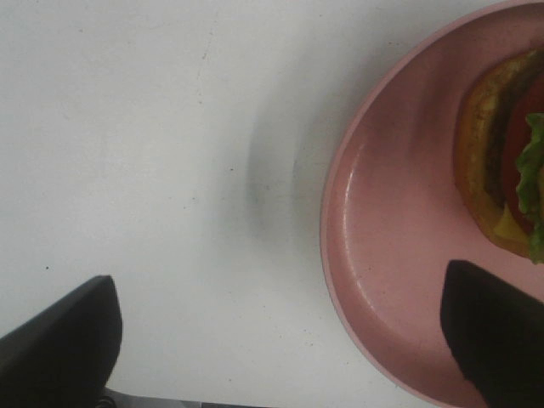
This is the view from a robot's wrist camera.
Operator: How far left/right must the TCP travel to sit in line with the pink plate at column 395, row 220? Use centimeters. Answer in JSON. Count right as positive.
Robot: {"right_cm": 6.9}
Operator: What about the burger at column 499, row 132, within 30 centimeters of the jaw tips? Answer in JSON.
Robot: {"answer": true}
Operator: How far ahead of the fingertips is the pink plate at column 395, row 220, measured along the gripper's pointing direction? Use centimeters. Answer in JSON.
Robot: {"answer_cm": 10.7}
